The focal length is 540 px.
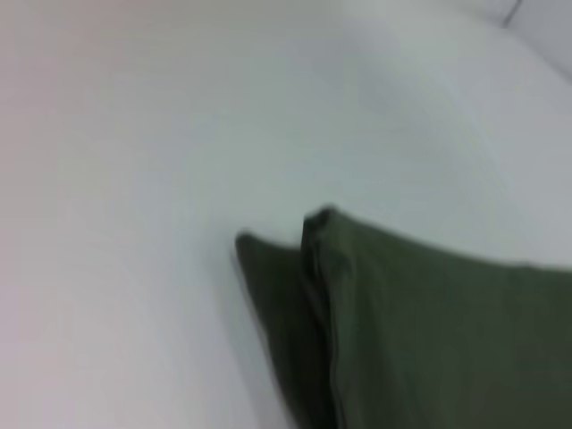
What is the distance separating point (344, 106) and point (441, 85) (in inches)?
9.70

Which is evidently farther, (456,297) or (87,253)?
(456,297)

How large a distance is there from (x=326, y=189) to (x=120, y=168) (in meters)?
0.158

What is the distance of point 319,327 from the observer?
30.9cm

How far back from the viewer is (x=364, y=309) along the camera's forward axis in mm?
323

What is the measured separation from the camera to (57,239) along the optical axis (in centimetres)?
27.8

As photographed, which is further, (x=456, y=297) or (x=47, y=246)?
(x=456, y=297)

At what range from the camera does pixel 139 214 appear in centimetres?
31.6

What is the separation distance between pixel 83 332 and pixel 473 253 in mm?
310

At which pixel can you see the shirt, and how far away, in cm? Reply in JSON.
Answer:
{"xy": [430, 331], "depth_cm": 34.1}

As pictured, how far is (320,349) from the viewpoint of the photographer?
11.68 inches

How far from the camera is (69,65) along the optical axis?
0.400 m

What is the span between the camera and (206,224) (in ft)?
1.093

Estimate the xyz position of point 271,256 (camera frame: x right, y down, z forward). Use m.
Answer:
(-0.006, 0.024, 0.336)

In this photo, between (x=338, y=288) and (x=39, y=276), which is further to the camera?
(x=338, y=288)

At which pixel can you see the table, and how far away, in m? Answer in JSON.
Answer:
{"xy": [178, 134], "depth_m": 0.393}

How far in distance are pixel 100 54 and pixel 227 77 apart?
111 mm

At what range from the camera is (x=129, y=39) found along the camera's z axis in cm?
46.6

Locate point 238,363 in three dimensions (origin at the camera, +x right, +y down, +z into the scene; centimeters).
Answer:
(-2.1, 7.2, 26.8)
